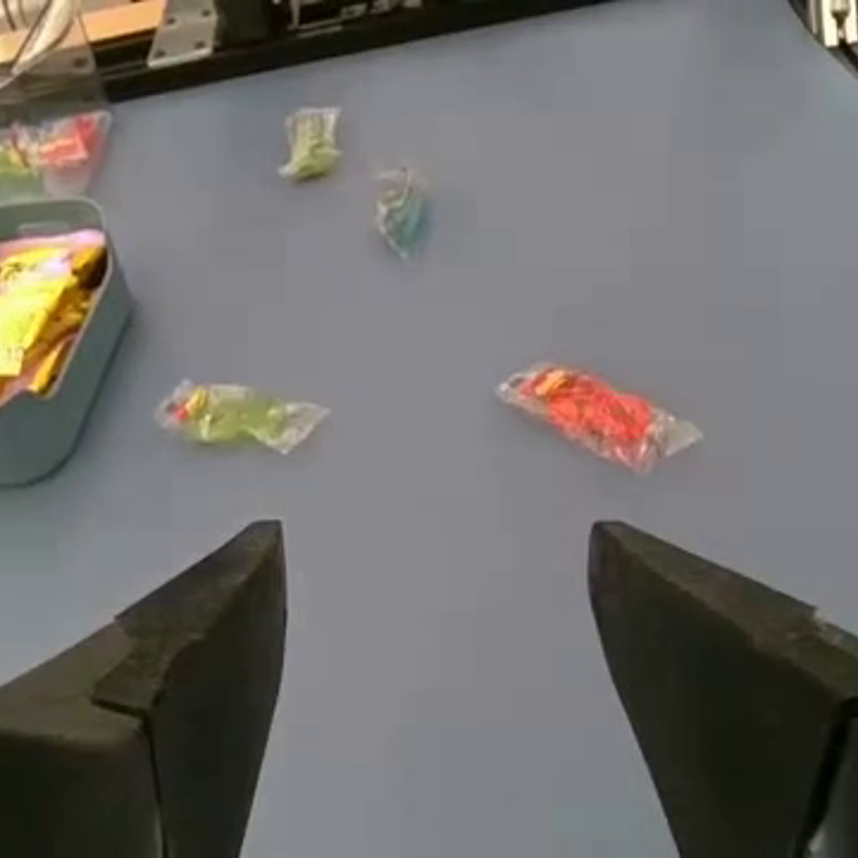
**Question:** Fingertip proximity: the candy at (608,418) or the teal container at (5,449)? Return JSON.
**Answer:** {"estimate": "candy"}

